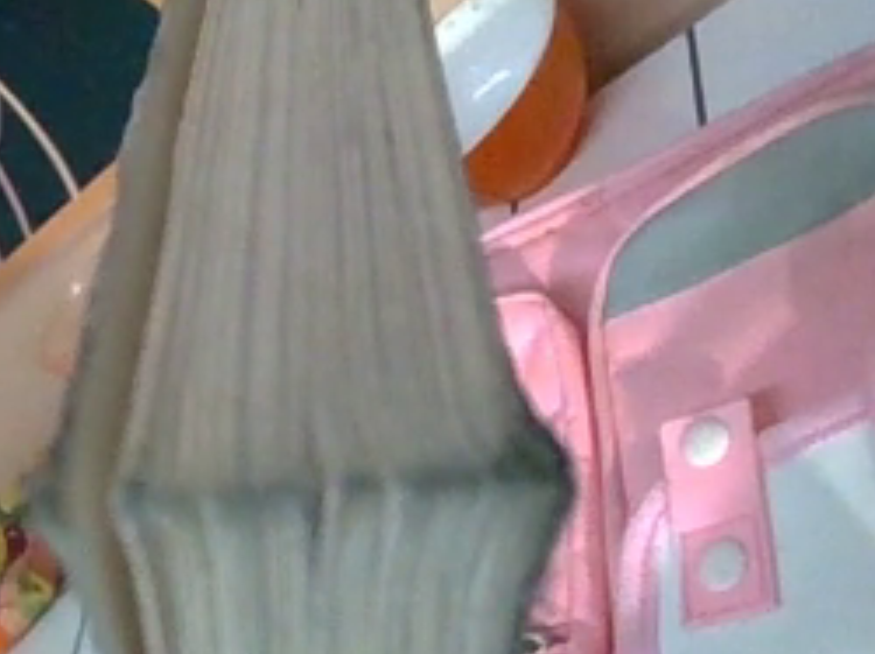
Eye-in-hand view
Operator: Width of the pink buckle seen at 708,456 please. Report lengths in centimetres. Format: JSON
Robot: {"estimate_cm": 2.4}
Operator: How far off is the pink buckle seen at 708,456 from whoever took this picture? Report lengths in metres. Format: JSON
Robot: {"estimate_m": 0.349}
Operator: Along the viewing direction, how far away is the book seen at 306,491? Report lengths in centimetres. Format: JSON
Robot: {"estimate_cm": 4.8}
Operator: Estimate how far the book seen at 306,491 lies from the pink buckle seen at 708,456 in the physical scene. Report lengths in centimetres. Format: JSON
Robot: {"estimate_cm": 32.0}
